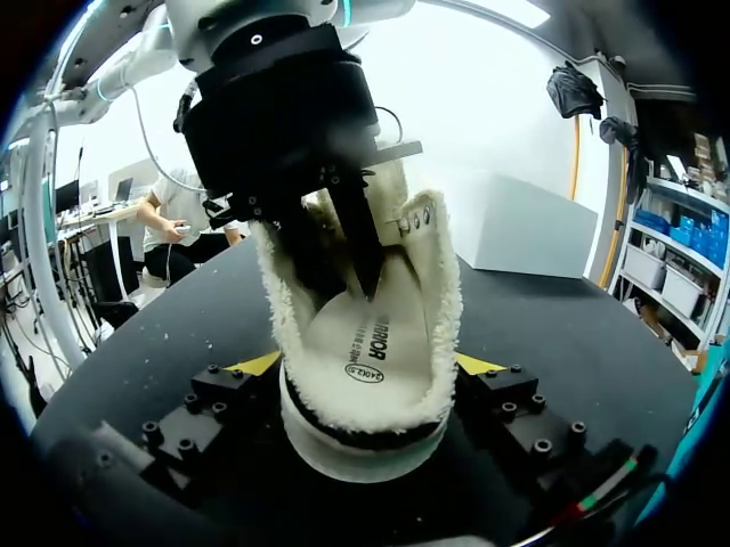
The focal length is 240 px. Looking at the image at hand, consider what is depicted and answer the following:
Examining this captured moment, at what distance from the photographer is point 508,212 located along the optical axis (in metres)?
0.289

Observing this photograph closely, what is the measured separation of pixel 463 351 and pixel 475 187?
263mm

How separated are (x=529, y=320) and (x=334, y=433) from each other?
0.720 feet

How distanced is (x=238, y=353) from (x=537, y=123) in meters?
1.677

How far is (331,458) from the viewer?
0.207 feet

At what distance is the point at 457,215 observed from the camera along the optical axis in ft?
1.256

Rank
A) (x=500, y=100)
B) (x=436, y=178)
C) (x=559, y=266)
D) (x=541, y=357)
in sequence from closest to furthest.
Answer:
(x=541, y=357), (x=559, y=266), (x=436, y=178), (x=500, y=100)

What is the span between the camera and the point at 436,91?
39.85 inches

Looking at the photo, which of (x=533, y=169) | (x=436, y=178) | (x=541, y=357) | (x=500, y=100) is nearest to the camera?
(x=541, y=357)

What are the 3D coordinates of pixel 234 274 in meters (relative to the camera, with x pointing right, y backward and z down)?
(-0.146, -0.237, 0.003)

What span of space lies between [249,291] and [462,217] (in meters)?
0.330

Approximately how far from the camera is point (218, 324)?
15.5 cm

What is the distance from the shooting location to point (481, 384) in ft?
0.235

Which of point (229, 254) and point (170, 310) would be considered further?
point (229, 254)

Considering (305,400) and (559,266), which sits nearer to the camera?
(305,400)

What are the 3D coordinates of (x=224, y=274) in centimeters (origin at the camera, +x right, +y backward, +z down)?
(-15.9, -23.4, 0.3)

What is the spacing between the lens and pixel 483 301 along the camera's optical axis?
0.230m

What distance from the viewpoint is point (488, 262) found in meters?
0.318

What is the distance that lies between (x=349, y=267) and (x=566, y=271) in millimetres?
417

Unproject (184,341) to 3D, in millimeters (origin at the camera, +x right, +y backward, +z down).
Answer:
(-130, -129, 50)

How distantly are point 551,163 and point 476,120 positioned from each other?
57.7cm

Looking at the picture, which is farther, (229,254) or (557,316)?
(229,254)

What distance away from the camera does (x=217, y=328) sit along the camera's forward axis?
0.149 m
